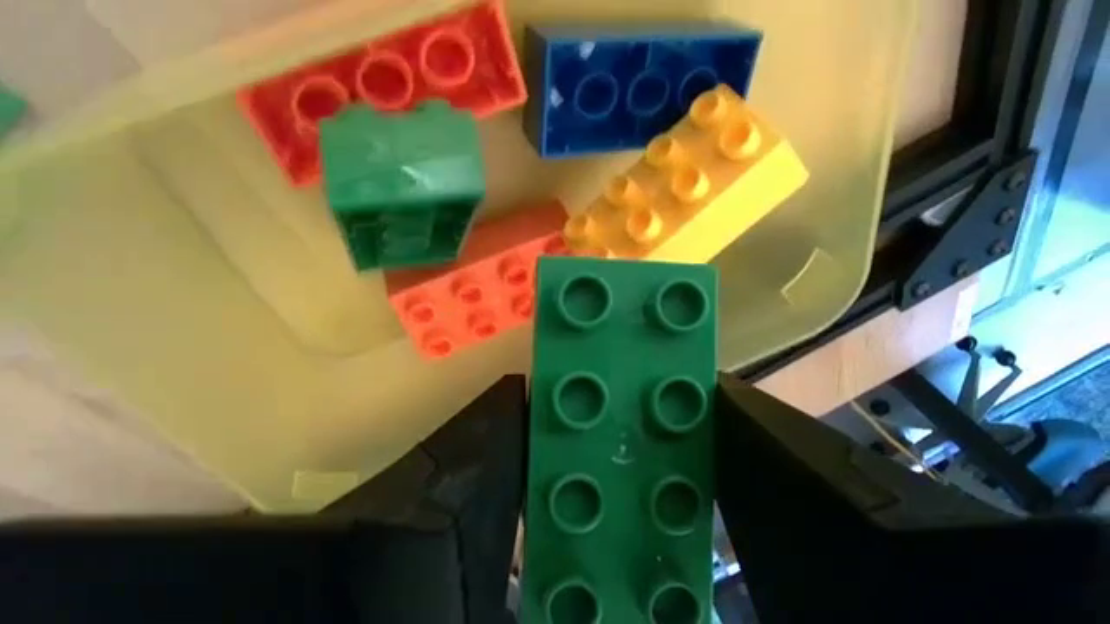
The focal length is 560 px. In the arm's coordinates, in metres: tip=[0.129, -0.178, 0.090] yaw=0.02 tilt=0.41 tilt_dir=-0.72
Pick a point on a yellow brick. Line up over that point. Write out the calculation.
Yellow brick: pixel (718, 170)
Spot straight below the gripper: (607, 408)
Gap right in the picture ≈ 0.052 m
Gap up in the picture ≈ 0.022 m
Picture right, in the arm's axes = (cos(yaw), sin(yaw)) = (cos(0.02), sin(0.02)) = (1.000, 0.020)
Picture up, in the arm's axes = (-sin(yaw), cos(yaw)) = (-0.020, 1.000)
Move = gap right * picture right + gap up * picture up = 0.052 * (1.000, 0.020) + 0.022 * (-0.020, 1.000) = (0.052, 0.023) m
New position = tip + move = (0.129, -0.178) + (0.052, 0.023) = (0.181, -0.155) m
Length of the move = sqrt(0.052^2 + 0.023^2) = 0.057 m
Lined up before moving (within 0.02 m)? 0.057 >= 0.02, so no
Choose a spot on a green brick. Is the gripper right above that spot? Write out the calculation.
Green brick: pixel (618, 513)
Spot straight below the gripper: (607, 408)
Gap right in the picture ≈ -0.006 m
Gap up in the picture ≈ -0.003 m
Picture right, in the arm's axes = (cos(yaw), sin(yaw)) = (cos(0.02), sin(0.02)) = (1.000, 0.020)
Picture up, in the arm's axes = (-sin(yaw), cos(yaw)) = (-0.020, 1.000)
Move = gap right * picture right + gap up * picture up = -0.006 * (1.000, 0.020) + (-0.003) * (-0.020, 1.000) = (-0.006, -0.003) m
New position = tip + move = (0.129, -0.178) + (-0.006, -0.003) = (0.123, -0.181) m
Length of the move = sqrt((-0.006)^2 + (-0.003)^2) = 0.007 m
Lined up (within 0.02 m)? 0.007 < 0.02, so yes
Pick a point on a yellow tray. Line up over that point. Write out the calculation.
Yellow tray: pixel (182, 283)
Spot straight below the gripper: (607, 408)
Gap right in the picture ≈ -0.099 m
Gap up in the picture ≈ -0.016 m, ignoring height (the point only appears above the landing spot because of the viewpoint)
Picture right, in the arm's axes = (cos(yaw), sin(yaw)) = (cos(0.02), sin(0.02)) = (1.000, 0.020)
Picture up, in the arm's axes = (-sin(yaw), cos(yaw)) = (-0.020, 1.000)
Move = gap right * picture right + gap up * picture up = -0.099 * (1.000, 0.020) + (-0.016) * (-0.020, 1.000) = (-0.099, -0.018) m
New position = tip + move = (0.129, -0.178) + (-0.099, -0.018) = (0.030, -0.196) m
Length of the move = sqrt((-0.099)^2 + (-0.018)^2) = 0.101 m
Lined up before moving (within 0.02 m)? 0.101 >= 0.02, so no
